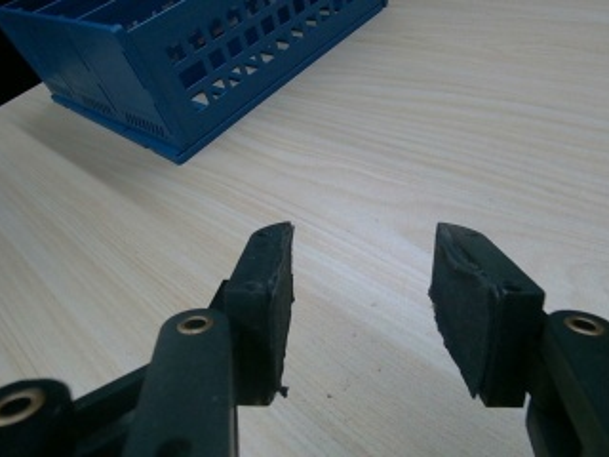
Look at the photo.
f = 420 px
Depth of point column 27, row 248 from the viewer, in centimetres? Use a full sentence.
The distance from the camera to point column 27, row 248 comes out to 27.9 cm.
So how far away from us is point column 160, row 111 in this picture, in centimetres? Use a full sentence.
In camera coordinates, point column 160, row 111 has a depth of 28.0 cm.
I need the actual distance from point column 217, row 334 to point column 113, row 178, not the on-screen one. Give it in centimetres. Use a full sentence.
The direct distance between point column 217, row 334 and point column 113, row 178 works out to 27.9 cm.
Give the 3D distance separating point column 151, row 170 and point column 69, row 113. Give it in centimetres. Use a full sentence.
Going straight from point column 151, row 170 to point column 69, row 113 covers 17.2 cm.
From this vantage point, how far off is point column 579, row 75, in centimetres? Use a full sentence.
The picture puts point column 579, row 75 at a depth of 25.6 cm.
point column 113, row 178 or point column 69, row 113 nearer to camera
Use a full sentence.
Between point column 69, row 113 and point column 113, row 178, the nearer to the camera turns out to be point column 113, row 178.
Give the depth of point column 151, row 170 relative to the camera. Give it in centimetres. Use a full sentence.
From the viewpoint of this photo, point column 151, row 170 is 30.5 cm away.
